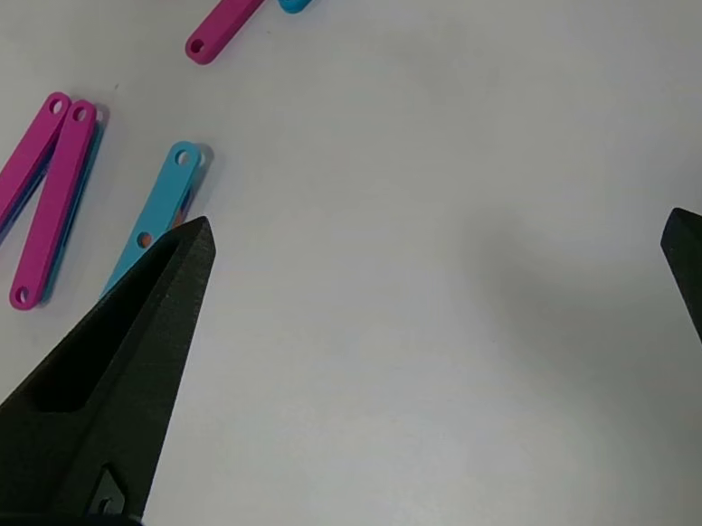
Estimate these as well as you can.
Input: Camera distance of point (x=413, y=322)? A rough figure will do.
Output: 11 in
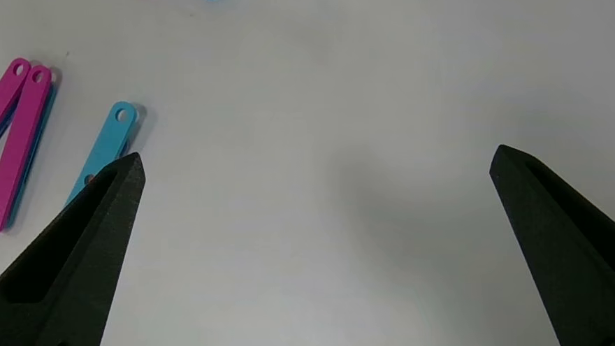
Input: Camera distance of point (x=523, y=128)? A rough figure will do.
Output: 11 in
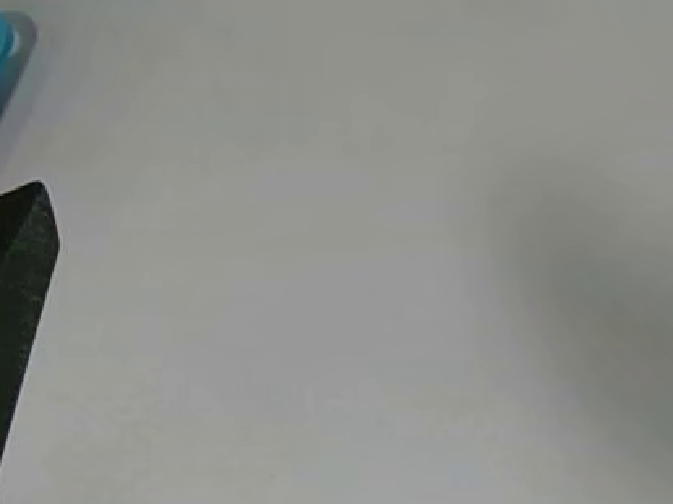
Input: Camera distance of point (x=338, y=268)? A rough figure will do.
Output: 11 in
